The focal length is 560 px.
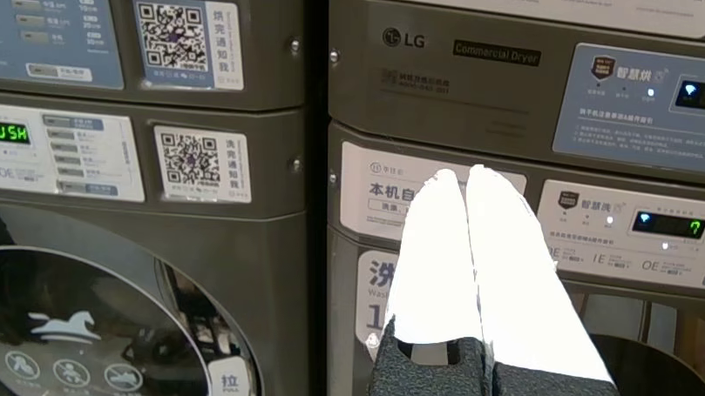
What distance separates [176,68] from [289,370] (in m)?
0.45

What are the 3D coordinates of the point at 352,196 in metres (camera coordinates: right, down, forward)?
(0.002, -0.002, 0.621)

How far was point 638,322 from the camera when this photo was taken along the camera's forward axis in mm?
615

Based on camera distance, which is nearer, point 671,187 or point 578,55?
point 578,55

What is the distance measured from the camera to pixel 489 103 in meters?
0.52

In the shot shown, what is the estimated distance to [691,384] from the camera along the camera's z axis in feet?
2.17

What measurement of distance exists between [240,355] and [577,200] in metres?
0.51

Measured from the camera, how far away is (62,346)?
84.9cm

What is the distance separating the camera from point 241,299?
754 millimetres

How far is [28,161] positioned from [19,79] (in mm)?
98

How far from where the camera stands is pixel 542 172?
21.28 inches

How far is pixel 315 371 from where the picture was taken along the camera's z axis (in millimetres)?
854

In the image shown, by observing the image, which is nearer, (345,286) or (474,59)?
(474,59)

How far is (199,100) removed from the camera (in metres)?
0.61

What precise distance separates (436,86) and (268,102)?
183 mm

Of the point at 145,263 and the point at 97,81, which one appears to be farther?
the point at 145,263

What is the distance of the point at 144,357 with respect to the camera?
2.746ft

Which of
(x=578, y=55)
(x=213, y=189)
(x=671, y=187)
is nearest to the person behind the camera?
(x=578, y=55)

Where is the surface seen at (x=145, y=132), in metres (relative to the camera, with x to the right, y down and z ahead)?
(-0.217, -0.069, 0.637)

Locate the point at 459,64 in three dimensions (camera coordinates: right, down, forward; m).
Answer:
(0.098, -0.121, 0.510)

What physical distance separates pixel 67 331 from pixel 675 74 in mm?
821

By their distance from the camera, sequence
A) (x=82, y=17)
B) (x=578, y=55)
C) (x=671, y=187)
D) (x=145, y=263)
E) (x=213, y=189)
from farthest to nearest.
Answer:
(x=145, y=263)
(x=213, y=189)
(x=82, y=17)
(x=671, y=187)
(x=578, y=55)

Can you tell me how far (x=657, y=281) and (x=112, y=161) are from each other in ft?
1.99
